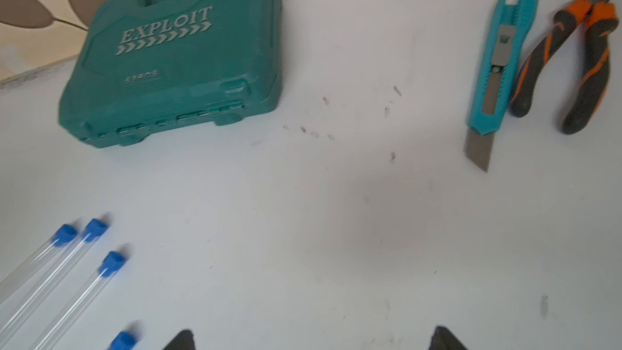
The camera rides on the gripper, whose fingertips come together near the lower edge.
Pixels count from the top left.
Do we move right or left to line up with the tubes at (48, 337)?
left
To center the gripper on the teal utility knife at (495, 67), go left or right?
right
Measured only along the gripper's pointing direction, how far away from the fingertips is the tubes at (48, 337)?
13.2 cm
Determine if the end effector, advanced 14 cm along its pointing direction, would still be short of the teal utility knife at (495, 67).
yes
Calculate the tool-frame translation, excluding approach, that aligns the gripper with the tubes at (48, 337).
left by 25.3 cm, down by 17.3 cm
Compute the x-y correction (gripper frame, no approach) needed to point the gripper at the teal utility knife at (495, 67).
right by 16.9 cm, up by 5.0 cm
